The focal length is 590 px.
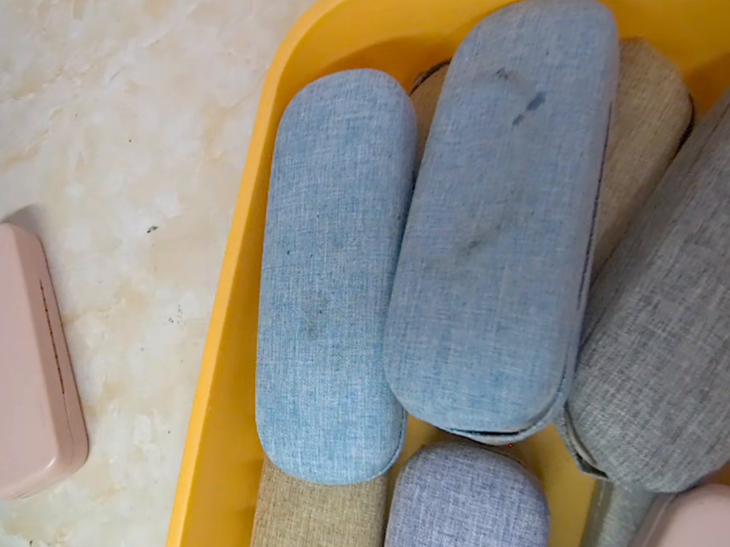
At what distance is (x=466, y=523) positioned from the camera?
0.776ft

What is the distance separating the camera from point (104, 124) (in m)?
0.399

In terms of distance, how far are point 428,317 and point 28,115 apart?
0.376m

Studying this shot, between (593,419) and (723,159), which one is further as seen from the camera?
(723,159)

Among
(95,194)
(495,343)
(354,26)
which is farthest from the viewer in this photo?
(95,194)

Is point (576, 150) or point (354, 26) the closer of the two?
point (576, 150)

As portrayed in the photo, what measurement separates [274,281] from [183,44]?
0.736 feet

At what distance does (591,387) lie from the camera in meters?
0.205

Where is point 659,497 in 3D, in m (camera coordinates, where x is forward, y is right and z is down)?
(0.218, 0.100, 0.074)

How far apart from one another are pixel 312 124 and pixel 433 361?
10.8cm

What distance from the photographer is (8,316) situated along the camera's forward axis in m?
0.348

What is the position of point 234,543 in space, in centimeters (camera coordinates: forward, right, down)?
(26.3, -6.3, 12.0)

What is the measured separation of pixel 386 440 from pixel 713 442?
0.346 ft

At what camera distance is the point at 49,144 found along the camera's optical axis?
1.351 ft

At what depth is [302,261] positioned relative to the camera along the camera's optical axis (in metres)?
0.240

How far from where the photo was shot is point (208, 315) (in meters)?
0.341

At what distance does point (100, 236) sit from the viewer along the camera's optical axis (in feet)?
1.242

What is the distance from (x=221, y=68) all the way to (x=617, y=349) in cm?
28.4

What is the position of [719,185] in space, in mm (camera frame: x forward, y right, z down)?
(222, 116, -26)

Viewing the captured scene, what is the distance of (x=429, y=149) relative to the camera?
241 millimetres

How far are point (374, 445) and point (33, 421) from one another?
226 millimetres

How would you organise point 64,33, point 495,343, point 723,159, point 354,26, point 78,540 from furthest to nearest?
1. point 64,33
2. point 78,540
3. point 354,26
4. point 723,159
5. point 495,343
